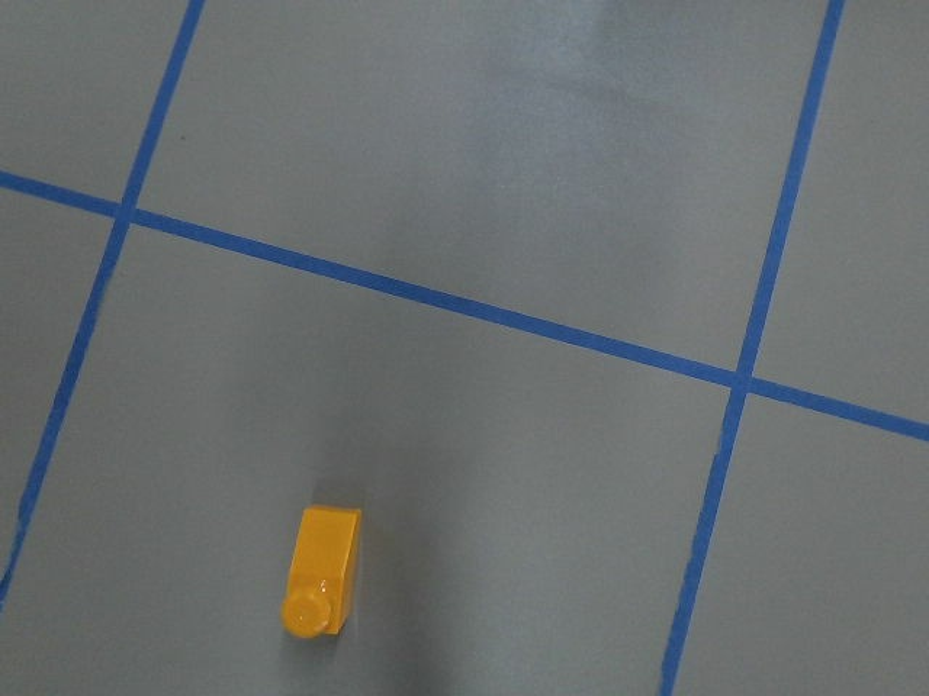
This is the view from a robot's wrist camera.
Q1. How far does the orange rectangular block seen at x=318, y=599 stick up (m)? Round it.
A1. 0.05 m

